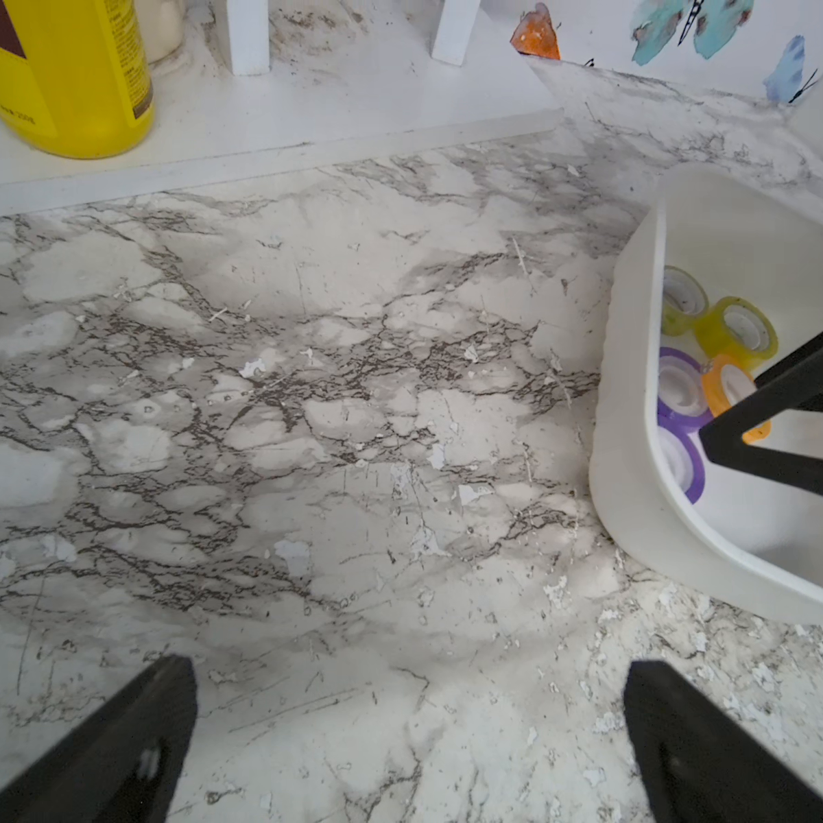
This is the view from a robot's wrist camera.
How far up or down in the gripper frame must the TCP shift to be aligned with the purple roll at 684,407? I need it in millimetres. down by 27 millimetres
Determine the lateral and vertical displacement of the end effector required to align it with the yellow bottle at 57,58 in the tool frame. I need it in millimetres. left by 145 millimetres, up by 127 millimetres
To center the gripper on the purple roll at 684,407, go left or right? right
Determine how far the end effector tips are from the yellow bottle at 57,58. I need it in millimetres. about 258 millimetres
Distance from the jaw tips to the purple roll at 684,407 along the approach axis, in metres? about 0.181 metres
